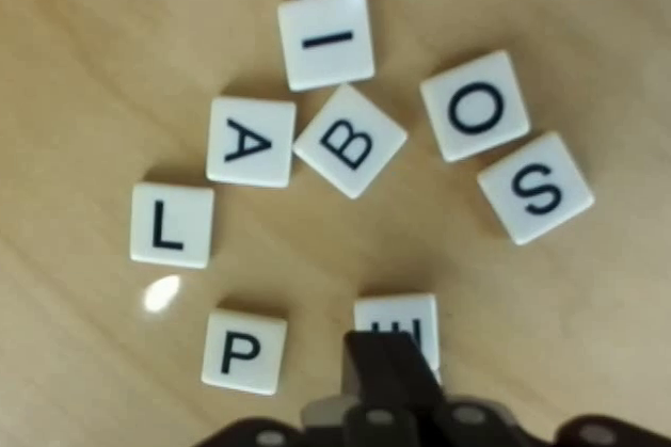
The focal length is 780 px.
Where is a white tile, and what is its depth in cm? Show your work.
Pixel: (349, 142)
Edge pixels: (322, 175), (377, 108)
Size in pixels = √((377 − 322)² + (175 − 108)²) = 87 px
Actual size ≈ 1.9 cm
Depth = focal length × actual size ÷ size in pixels = 780 × 1.9 ÷ 87 = 17.0 cm
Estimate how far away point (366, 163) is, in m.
0.17
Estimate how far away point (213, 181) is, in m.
0.18
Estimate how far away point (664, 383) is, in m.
0.18
